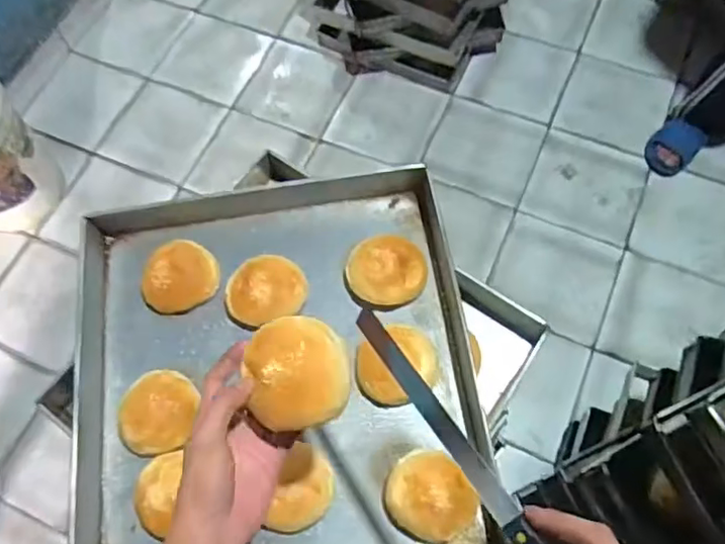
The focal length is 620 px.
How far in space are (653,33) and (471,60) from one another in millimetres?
622

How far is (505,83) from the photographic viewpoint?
197.5cm

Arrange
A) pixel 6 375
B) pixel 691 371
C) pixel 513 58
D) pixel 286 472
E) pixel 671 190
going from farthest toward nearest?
1. pixel 513 58
2. pixel 671 190
3. pixel 6 375
4. pixel 691 371
5. pixel 286 472

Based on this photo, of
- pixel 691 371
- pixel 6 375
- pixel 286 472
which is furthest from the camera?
pixel 6 375

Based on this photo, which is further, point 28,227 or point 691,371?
point 28,227

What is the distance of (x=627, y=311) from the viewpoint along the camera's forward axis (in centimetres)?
165.2

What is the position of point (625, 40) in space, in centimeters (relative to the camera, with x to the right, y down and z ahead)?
(89.7, -78.9, 210.3)

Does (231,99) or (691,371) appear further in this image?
(231,99)

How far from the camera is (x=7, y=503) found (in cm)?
152.2

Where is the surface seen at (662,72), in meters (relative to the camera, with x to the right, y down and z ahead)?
(0.979, -0.651, 2.008)

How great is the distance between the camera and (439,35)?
183.9 cm

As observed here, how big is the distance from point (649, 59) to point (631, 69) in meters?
0.06

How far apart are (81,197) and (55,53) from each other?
565 millimetres

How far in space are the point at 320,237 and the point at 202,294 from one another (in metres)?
0.18

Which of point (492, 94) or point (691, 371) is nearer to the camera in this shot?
point (691, 371)

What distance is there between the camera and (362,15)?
5.871 feet

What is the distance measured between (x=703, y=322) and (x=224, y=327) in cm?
135.4

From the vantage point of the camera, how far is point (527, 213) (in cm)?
174.9

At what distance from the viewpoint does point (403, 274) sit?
0.76 m

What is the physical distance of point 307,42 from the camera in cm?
208.7

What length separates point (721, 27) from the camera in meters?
1.89

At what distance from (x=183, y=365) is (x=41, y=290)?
1.30 metres

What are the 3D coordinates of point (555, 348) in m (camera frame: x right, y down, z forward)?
(0.476, 0.188, 1.519)
